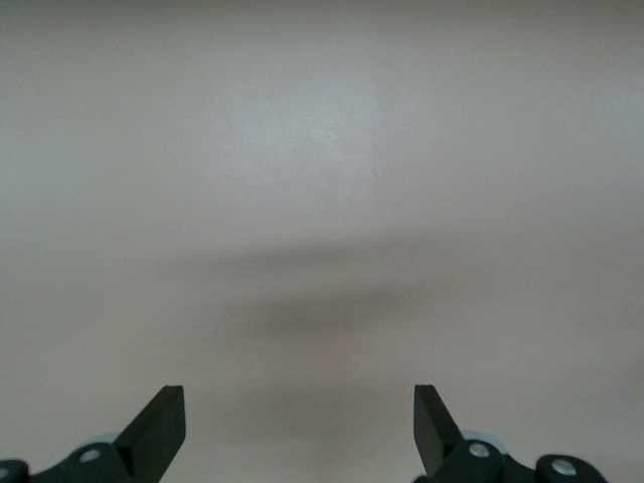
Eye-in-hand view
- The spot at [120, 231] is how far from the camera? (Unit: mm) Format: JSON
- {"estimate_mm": 502}
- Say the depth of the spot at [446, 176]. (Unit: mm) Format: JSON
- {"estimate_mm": 491}
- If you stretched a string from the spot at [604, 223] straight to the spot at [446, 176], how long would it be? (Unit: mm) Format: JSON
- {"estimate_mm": 220}
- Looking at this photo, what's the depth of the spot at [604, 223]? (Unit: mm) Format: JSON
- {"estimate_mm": 504}
